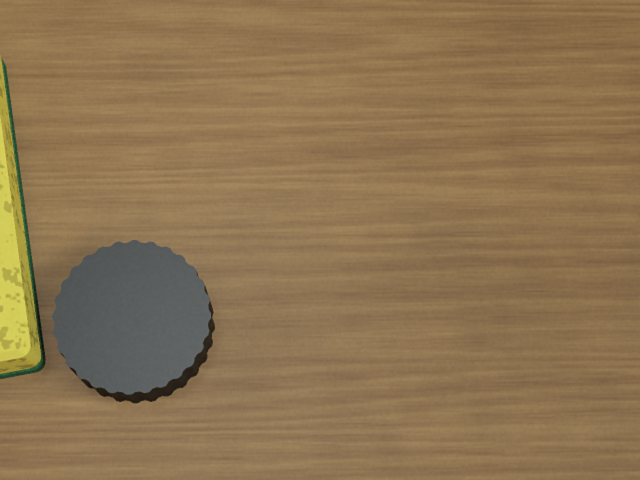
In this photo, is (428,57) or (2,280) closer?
(2,280)

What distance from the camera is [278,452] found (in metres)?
0.384

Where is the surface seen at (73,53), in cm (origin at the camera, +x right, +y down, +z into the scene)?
(-8.1, -6.1, 42.1)

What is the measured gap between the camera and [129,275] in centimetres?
38.4

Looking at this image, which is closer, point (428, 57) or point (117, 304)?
point (117, 304)

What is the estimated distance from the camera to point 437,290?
1.307 ft

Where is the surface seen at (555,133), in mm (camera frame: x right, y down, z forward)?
(76, -34, 414)

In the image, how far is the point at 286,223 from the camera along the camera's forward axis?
0.405 m

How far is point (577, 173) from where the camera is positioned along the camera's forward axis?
410 millimetres

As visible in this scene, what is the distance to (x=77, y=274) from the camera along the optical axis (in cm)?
38.4

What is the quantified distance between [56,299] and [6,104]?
6.8cm

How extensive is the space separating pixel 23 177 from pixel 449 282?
13.8 centimetres

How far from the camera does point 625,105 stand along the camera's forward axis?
417 millimetres

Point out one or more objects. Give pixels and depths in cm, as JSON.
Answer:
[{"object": "cap", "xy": [134, 321], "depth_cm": 38.0}]

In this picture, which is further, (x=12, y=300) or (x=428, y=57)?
(x=428, y=57)

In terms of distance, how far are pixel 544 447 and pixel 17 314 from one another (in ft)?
0.524

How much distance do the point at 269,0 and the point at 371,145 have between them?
0.061 meters

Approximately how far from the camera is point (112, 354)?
37.7 centimetres
